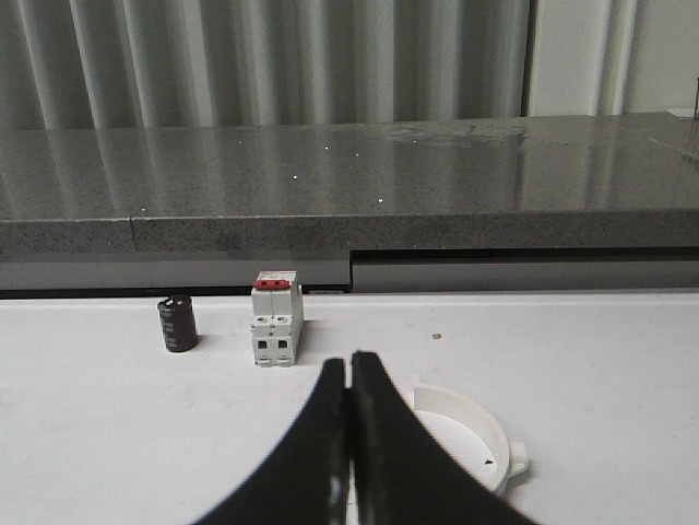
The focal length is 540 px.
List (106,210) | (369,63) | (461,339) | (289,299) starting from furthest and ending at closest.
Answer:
(369,63) > (106,210) > (461,339) > (289,299)

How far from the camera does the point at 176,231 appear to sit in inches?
22.32

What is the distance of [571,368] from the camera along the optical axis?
0.462m

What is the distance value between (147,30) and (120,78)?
0.401ft

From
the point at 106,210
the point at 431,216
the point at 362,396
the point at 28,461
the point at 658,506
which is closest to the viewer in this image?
the point at 362,396

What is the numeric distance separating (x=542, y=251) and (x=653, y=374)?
0.189 metres

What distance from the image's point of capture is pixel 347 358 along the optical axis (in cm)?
48.7

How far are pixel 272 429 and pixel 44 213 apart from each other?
1.228 feet

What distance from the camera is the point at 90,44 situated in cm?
108.3

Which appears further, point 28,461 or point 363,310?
point 363,310

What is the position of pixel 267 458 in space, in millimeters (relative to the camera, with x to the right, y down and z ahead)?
(-11, 29, 76)

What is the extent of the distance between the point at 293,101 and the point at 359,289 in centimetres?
63.6

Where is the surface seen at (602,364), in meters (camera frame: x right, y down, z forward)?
(0.219, 0.098, 0.464)

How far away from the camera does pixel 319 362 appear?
1.579ft

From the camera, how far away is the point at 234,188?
0.667 metres

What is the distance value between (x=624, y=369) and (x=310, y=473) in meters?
0.460

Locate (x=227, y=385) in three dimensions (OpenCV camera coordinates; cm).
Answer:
(-10.0, 11.4, 45.6)

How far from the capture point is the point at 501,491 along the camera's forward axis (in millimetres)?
331

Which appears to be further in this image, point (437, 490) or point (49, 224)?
point (49, 224)

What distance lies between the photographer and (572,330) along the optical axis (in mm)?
516

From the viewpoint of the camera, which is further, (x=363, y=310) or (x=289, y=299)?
(x=363, y=310)

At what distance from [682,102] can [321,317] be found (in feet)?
3.285

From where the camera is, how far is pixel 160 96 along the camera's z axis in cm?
112.3
